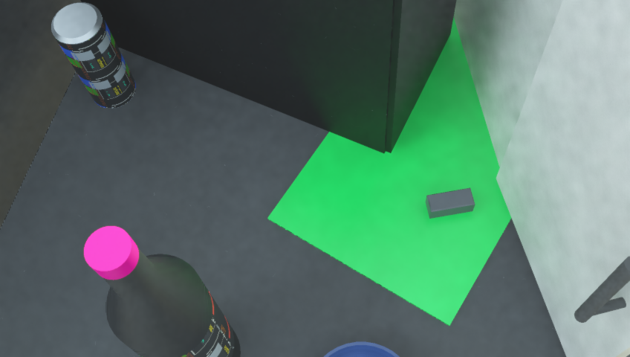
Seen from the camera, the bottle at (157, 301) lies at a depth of 51.3 cm.
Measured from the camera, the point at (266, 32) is 70.5 cm away.
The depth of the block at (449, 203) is 75.6 cm.
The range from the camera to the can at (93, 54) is 76.3 cm.
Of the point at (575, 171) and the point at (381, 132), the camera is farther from the point at (381, 132).
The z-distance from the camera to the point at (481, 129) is 81.4 cm.
